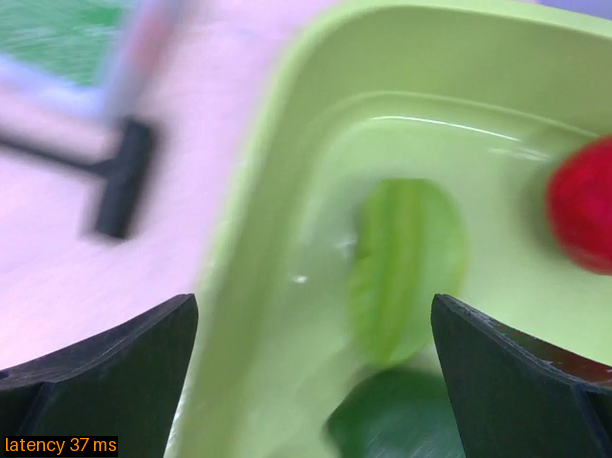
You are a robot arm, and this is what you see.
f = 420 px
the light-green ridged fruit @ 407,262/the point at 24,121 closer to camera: the light-green ridged fruit @ 407,262
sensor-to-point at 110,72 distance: 21.7 cm
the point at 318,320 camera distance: 24.0 cm
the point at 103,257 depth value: 24.9 cm
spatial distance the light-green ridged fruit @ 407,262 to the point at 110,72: 17.9 cm
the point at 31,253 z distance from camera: 25.0 cm
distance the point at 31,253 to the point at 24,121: 8.1 cm
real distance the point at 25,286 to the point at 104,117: 11.4 cm
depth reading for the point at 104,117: 22.4 cm
